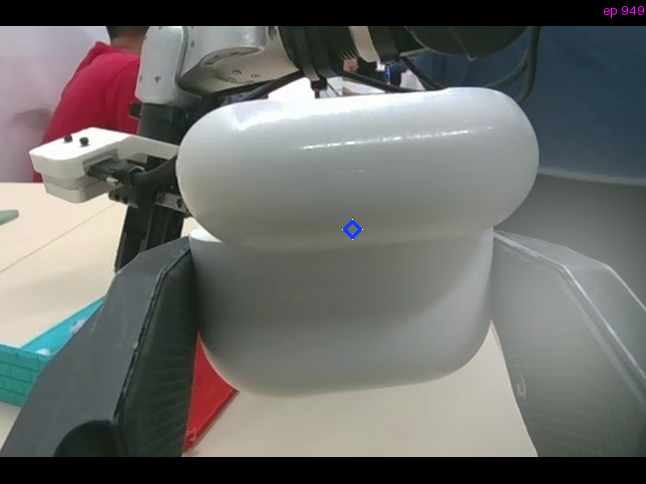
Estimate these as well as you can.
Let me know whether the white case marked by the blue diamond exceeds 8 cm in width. No.
